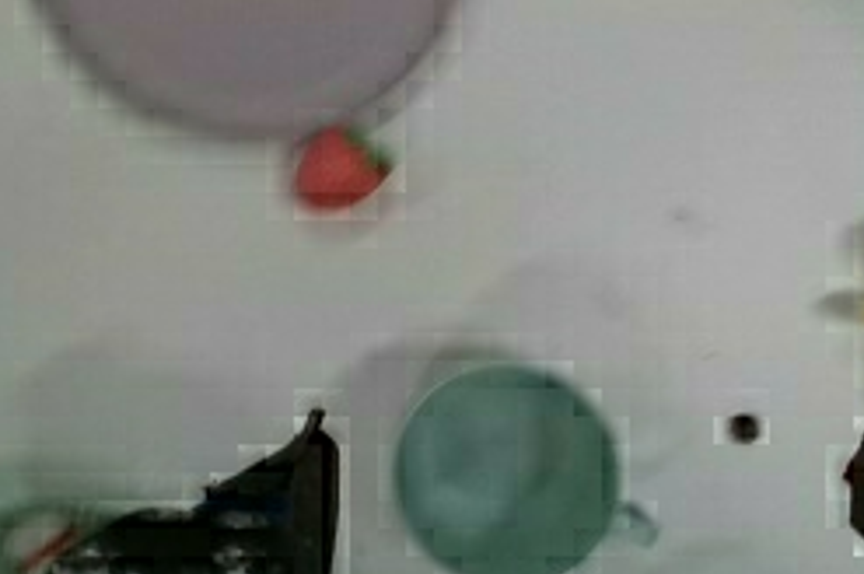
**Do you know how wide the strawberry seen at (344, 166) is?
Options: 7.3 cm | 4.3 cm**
4.3 cm

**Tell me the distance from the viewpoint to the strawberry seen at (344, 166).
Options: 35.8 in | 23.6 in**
23.6 in

